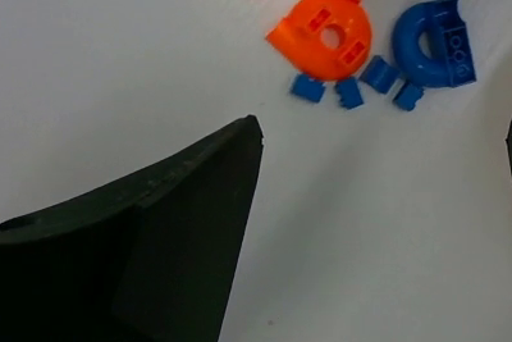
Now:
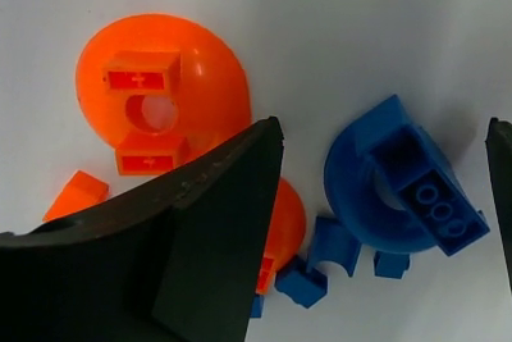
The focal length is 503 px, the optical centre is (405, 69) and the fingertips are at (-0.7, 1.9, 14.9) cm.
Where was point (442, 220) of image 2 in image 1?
[458, 62]
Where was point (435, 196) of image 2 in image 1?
[459, 45]
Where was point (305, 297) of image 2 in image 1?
[350, 100]
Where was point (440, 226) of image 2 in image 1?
[456, 65]
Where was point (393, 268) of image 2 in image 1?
[411, 97]
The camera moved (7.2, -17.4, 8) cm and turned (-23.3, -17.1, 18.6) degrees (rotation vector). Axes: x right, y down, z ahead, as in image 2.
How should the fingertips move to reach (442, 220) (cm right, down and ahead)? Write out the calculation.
In image 1: (458, 62)
Lens distortion: small
Without the rotation = (458, 62) rotated by (23.3, 17.1, -18.6) degrees = (590, -213)
Disparity in y = -213 − 220 = -433 px
Pixels from centre = -213 − 69 = -282 px
Depth = (focal length × move down − pixels from centre × move ahead) / disparity = (503 × (-17.4) − (-282) × 8) / (-433) = (-8752.2 − (-2256)) / (-433) = -6496.2 / (-433) = 15.0 cm
Right of the camera = (x − centre x) × depth / focal length = (442 − 405) × 15.0 / 503 = 1.1 cm
Down from the camera = (y − centre y) × depth / focal length = (220 − 69) × 15.0 / 503 = 4.5 cm
Offset = (right, down, depth) − fingertips = (1.1, 4.5, 15.0) − (-0.7, 1.9, 14.9) = (1.8, 2.6, 0.1) cm
Between the fingers? maybe
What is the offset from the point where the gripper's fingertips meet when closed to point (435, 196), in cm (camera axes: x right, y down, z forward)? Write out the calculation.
In image 1: (459, 45)
Lens distortion: small
Without the rotation = (459, 45) rotated by (23.3, 17.1, -18.6) degrees = (586, -235)
Disparity in y = -235 − 196 = -431 px
Pixels from centre = -235 − 69 = -304 px
Depth = (focal length × move down − pixels from centre × move ahead) / disparity = (503 × (-17.4) − (-304) × 8) / (-431) = (-8752.2 − (-2432)) / (-431) = -6320.2 / (-431) = 14.7 cm
Right of the camera = (x − centre x) × depth / focal length = (435 − 405) × 14.7 / 503 = 0.9 cm
Down from the camera = (y − centre y) × depth / focal length = (196 − 69) × 14.7 / 503 = 3.7 cm
Offset = (right, down, depth) − fingertips = (0.9, 3.7, 14.7) − (-0.7, 1.9, 14.9) = (1.6, 1.8, -0.2) cm
Between the fingers? maybe
